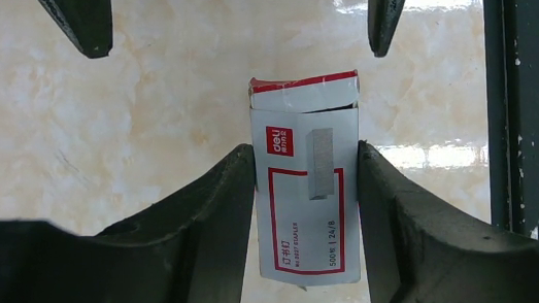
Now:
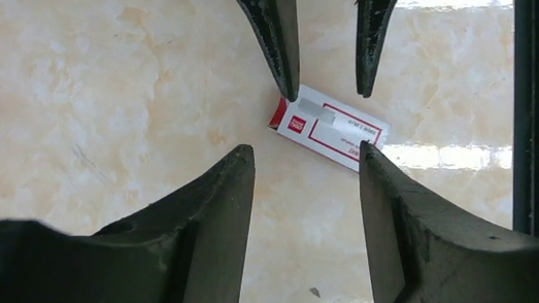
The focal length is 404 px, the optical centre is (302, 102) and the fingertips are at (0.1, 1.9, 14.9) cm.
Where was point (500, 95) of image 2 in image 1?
[473, 84]
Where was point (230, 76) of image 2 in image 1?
[210, 76]
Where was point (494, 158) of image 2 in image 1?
[470, 146]
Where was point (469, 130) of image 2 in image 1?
[445, 119]
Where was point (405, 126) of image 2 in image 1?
[383, 118]
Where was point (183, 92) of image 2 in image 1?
[165, 93]
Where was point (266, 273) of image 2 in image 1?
[254, 268]
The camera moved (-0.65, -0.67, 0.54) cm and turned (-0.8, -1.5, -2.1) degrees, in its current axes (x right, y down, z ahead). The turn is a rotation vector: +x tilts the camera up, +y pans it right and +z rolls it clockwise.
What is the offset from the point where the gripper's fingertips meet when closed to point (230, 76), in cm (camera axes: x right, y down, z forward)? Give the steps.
Match in image 1: (210, 76)
Lens distortion: small
Corrected for the turn = (210, 76) rotated by (0.8, 1.5, 2.1) degrees = (222, 67)
Parallax in y = 67 - 76 = -9 px, too small to triangulate
Depth by eye ≈ 29.5 cm
Right of the camera = (x - centre x) · depth / focal length = (230 - 302) · 29.5 / 404 = -5.3 cm
Down from the camera = (y - centre y) · depth / focal length = (76 - 102) · 29.5 / 404 = -1.9 cm
From the fingertips = (right, down, depth) - fingertips = (-5.3, -1.9, 29.5) - (0.1, 1.9, 14.9) = (-5.4, -3.8, 14.6) cm
Between the fingers? no
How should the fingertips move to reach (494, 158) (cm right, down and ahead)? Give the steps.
Match in image 1: (470, 146)
Lens distortion: small
Corrected for the turn = (470, 146) rotated by (0.8, 1.5, 2.1) degrees = (481, 147)
Parallax in x = 481 - 494 = -13 px
Pixels from centre = 481 - 302 = 179 px
Depth = (focal length · move right - pixels from centre · move ahead) / parallax = (404 · (-0.65) - 179 · 0.54) / (-13) = (-262.6 - 96.66) / (-13) = -359.26 / (-13) = 27.6 cm
Right of the camera = (x - centre x) · depth / focal length = (494 - 302) · 27.6 / 404 = 13.1 cm
Down from the camera = (y - centre y) · depth / focal length = (158 - 102) · 27.6 / 404 = 3.8 cm
From the fingertips = (right, down, depth) - fingertips = (13.1, 3.8, 27.6) - (0.1, 1.9, 14.9) = (13.0, 1.9, 12.7) cm
Between the fingers? no
